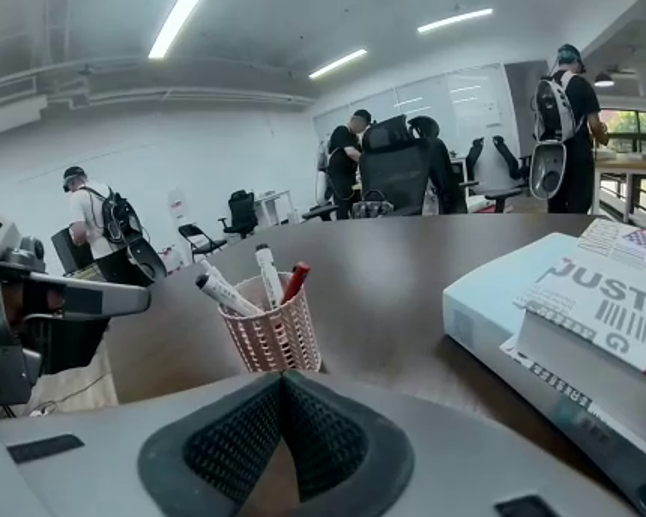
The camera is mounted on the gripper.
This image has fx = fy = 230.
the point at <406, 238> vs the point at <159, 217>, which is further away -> The point at <159, 217>.
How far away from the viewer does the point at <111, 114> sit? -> 6.9 ft.
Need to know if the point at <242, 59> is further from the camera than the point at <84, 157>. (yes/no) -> Yes.
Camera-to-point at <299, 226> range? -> 3.0 ft.
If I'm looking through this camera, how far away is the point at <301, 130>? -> 16.8 ft.
